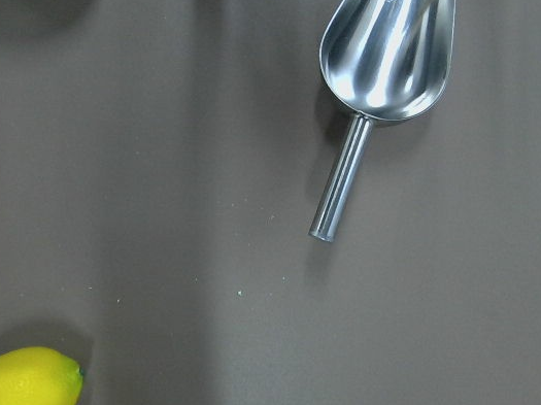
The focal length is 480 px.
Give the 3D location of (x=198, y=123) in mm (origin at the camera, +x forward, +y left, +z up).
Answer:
(387, 59, 65)

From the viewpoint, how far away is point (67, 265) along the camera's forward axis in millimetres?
385

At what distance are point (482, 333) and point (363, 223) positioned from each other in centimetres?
13.1

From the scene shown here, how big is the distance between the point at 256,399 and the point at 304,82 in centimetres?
25.9

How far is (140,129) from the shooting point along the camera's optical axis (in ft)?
1.267

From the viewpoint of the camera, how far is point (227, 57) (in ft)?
1.272

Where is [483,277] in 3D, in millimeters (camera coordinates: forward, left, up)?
(392, -173, -61)

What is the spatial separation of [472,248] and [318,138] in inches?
6.06

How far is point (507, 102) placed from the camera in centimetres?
39.2

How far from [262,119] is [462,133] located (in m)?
0.165

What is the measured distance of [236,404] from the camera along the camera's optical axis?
1.273ft

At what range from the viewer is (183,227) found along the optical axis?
387mm

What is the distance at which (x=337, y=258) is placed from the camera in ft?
1.278

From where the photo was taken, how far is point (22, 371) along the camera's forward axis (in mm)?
335

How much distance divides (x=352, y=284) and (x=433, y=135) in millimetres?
139

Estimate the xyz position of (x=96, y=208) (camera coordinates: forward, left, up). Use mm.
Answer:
(386, 141, -5)

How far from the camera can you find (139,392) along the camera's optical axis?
0.386 meters

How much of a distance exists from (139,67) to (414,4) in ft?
0.751
